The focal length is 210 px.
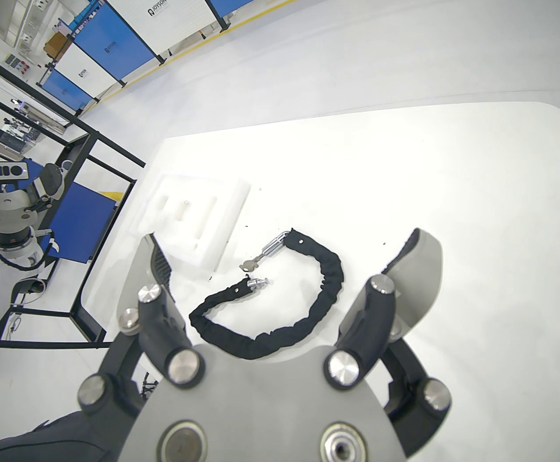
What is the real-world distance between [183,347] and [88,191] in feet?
8.18

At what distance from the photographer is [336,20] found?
160.0 cm

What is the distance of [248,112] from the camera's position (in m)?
1.69

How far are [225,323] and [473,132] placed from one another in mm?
508

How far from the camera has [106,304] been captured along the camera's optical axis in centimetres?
53.1

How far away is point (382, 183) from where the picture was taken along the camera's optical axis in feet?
1.13

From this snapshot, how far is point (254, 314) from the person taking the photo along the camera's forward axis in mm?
354

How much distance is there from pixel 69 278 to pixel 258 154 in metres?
2.71

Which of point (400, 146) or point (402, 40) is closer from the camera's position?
point (400, 146)

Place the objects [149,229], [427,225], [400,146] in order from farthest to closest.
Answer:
[149,229] → [400,146] → [427,225]

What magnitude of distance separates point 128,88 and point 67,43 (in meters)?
1.29

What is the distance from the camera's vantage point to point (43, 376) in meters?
1.74

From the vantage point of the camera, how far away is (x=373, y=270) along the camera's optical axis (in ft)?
1.00

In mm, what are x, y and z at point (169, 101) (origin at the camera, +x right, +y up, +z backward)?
(-1418, 1640, -2536)

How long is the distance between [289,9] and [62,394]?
4.13 m

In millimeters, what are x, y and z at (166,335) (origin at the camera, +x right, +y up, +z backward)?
(-38, -34, -67)

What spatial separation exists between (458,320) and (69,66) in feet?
21.22

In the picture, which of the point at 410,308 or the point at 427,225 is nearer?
the point at 410,308

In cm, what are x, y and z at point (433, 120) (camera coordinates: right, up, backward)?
(25.6, 18.4, -34.4)

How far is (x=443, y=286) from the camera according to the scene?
0.26 m

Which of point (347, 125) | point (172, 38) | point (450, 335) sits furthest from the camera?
point (172, 38)

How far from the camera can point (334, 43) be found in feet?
4.95

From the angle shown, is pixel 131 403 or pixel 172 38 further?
pixel 172 38
